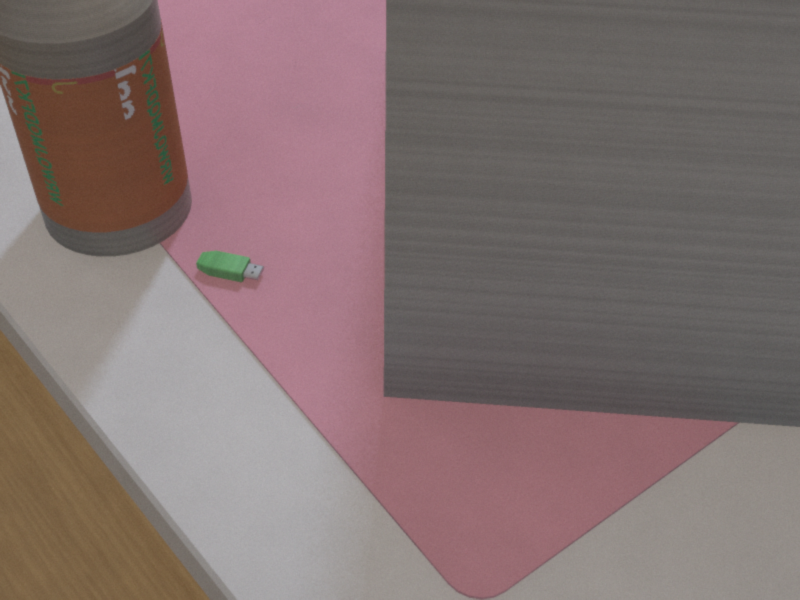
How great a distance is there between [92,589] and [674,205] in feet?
3.873

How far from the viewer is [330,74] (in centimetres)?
56.5

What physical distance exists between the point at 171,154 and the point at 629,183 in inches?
8.51

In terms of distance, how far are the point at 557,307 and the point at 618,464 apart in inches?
2.76

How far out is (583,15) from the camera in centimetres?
28.2

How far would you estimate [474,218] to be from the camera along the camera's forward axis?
0.339 m

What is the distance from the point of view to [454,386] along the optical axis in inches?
15.89

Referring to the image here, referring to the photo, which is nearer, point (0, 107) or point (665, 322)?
point (665, 322)

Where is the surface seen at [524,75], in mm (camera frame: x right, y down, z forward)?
(36, -65, 298)

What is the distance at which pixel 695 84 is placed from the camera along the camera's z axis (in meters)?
0.295

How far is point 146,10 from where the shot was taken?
401 millimetres

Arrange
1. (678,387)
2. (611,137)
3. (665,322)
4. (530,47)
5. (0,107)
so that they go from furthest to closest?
(0,107), (678,387), (665,322), (611,137), (530,47)

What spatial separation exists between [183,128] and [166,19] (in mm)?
106

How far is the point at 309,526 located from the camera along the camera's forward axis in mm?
373

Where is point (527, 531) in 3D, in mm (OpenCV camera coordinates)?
(46, 83, 371)

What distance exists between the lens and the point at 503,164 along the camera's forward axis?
0.322 metres

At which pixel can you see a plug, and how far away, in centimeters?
(228, 266), 45.2 centimeters

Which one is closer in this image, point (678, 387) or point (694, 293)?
point (694, 293)
